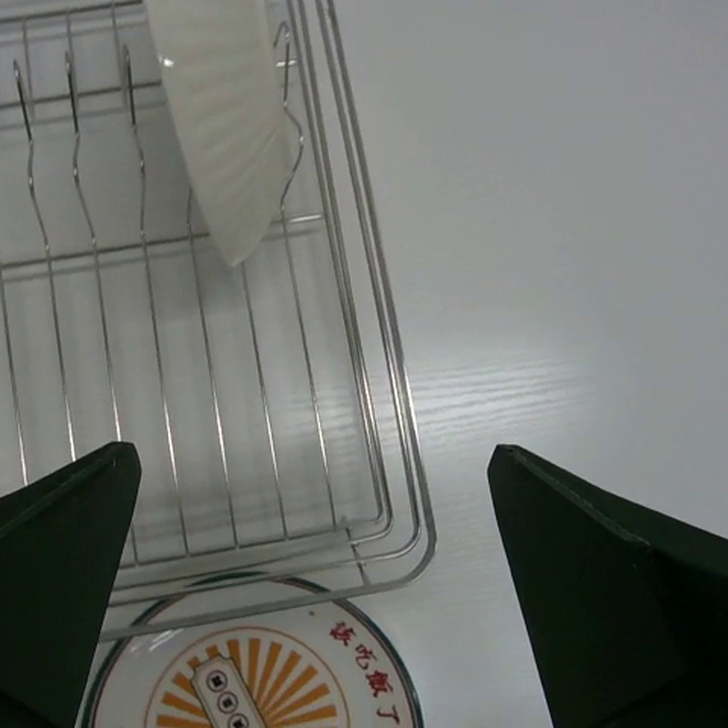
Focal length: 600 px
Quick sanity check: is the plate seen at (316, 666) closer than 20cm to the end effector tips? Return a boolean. false
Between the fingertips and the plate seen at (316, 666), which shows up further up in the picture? the fingertips
